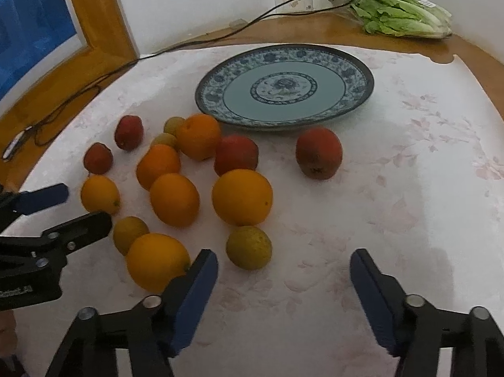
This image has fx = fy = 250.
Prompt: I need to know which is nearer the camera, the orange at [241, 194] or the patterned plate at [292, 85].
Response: orange

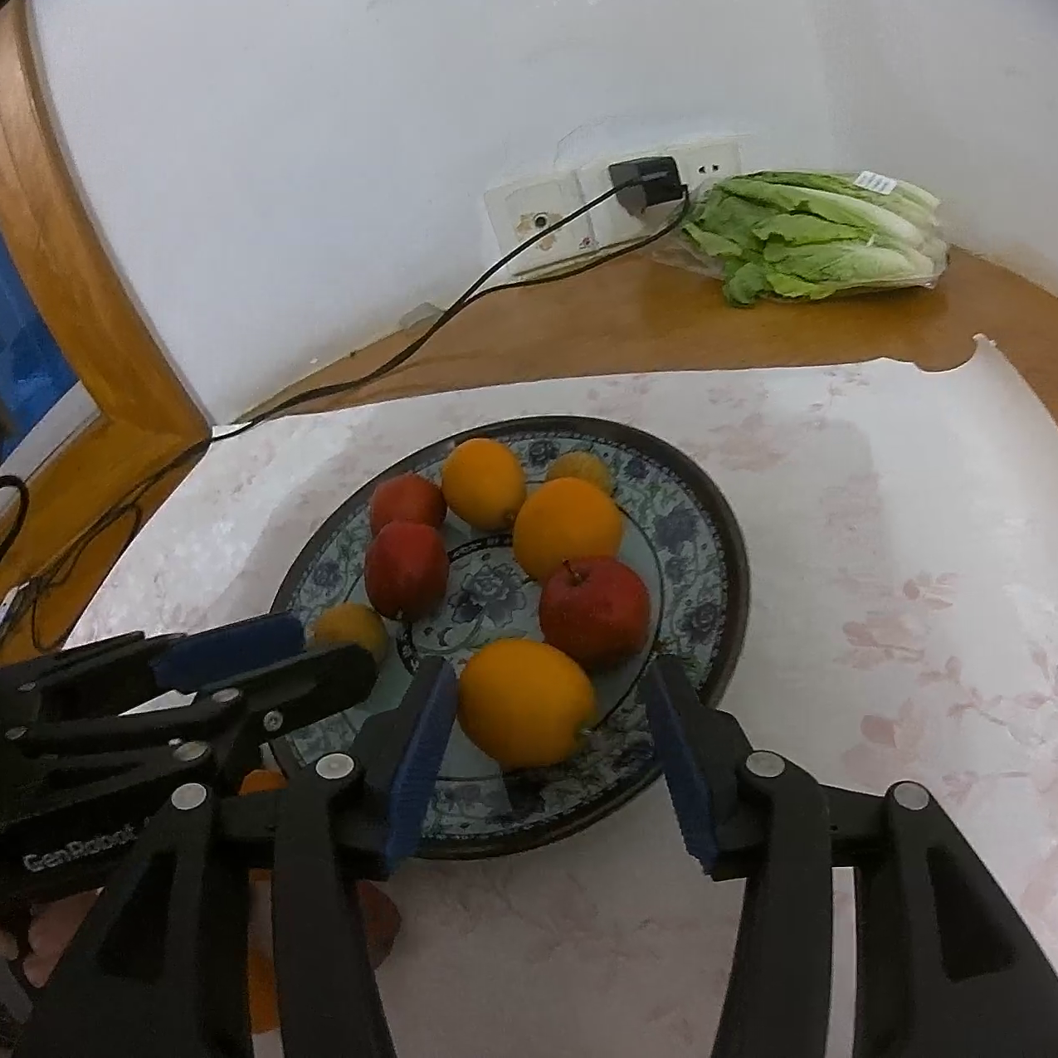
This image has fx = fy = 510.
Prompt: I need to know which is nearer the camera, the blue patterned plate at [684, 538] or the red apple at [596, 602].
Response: red apple

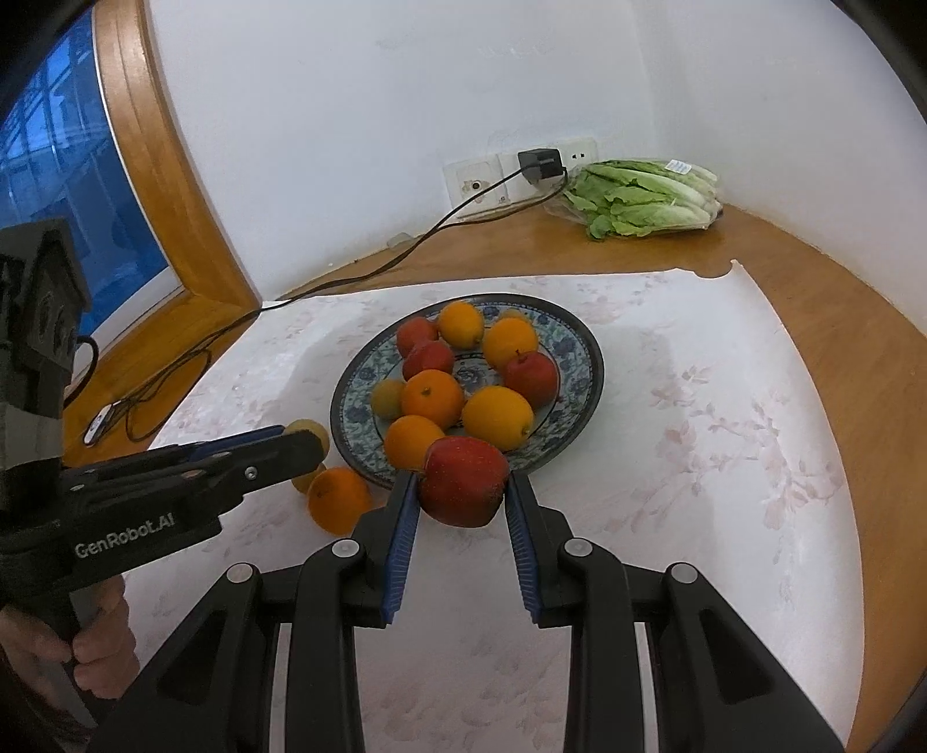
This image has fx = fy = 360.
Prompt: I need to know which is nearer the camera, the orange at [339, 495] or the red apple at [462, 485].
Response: red apple

